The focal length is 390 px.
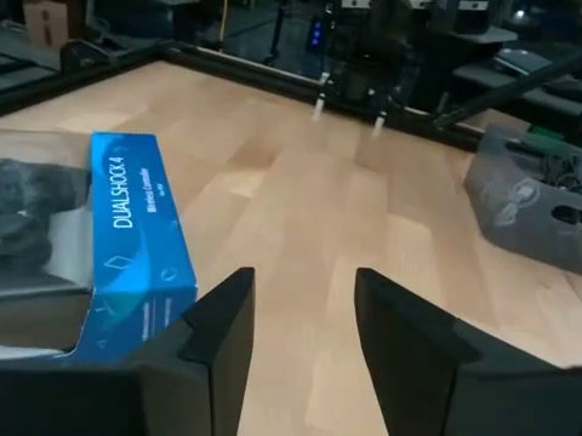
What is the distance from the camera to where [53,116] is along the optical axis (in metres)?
0.441

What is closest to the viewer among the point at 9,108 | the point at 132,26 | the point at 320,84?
the point at 9,108

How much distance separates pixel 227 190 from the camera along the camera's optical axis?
399mm

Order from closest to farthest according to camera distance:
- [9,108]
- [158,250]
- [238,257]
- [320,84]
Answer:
[158,250] < [238,257] < [9,108] < [320,84]

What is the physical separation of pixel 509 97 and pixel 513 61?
0.566m

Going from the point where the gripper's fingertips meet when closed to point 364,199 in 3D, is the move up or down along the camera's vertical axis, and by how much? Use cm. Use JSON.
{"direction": "up", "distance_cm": 4.2}

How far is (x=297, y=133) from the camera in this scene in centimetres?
57.4

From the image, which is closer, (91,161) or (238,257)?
(91,161)

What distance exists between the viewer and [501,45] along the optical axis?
1.156 meters

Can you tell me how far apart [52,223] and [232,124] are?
1.153ft

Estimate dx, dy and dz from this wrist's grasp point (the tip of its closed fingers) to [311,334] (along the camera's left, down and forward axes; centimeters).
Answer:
(-1.0, 6.0, 16.1)

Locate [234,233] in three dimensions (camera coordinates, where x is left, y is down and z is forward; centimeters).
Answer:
(5.0, 1.3, 34.4)

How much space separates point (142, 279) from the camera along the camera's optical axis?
18.5 cm

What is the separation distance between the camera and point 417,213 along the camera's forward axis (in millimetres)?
456

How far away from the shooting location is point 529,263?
42.5 centimetres

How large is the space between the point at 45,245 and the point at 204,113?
1.258 feet

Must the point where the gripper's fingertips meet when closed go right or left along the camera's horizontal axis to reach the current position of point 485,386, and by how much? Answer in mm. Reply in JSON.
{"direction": "right", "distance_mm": 23}

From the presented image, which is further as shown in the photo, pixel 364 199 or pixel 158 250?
pixel 364 199

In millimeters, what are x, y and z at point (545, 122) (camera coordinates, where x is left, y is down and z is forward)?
(-574, -216, 923)

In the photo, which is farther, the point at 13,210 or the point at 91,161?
the point at 91,161

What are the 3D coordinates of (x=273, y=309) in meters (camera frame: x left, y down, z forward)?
(0.013, 0.066, 0.280)

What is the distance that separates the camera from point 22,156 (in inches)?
10.50

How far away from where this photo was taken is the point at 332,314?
29.2 cm

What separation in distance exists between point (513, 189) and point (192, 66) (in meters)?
0.571

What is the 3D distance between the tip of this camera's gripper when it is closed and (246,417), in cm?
13.7

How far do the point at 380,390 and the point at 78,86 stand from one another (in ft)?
1.909

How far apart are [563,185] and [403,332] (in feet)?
1.781
